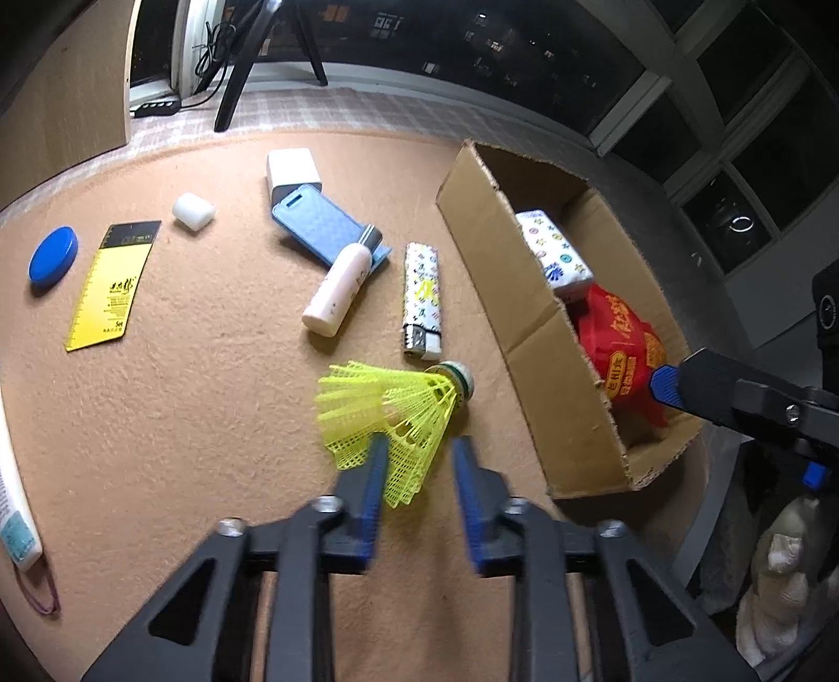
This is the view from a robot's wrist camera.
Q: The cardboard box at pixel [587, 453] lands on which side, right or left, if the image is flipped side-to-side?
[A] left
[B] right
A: A
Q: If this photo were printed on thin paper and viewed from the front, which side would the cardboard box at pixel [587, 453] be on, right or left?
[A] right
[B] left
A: A
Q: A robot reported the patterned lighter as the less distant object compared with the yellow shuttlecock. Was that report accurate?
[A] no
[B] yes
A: A
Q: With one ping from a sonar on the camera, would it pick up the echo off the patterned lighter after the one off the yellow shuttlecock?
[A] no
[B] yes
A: B
